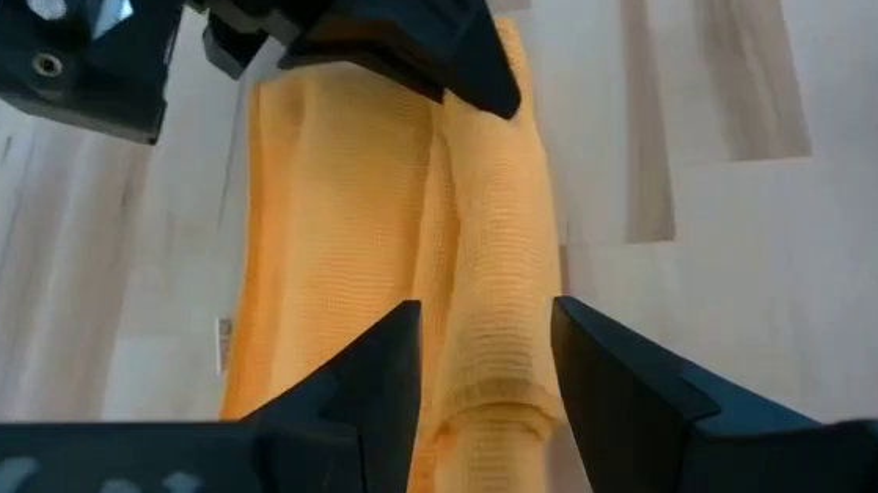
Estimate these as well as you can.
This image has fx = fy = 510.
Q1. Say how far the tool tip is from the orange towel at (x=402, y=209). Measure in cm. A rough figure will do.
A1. 9

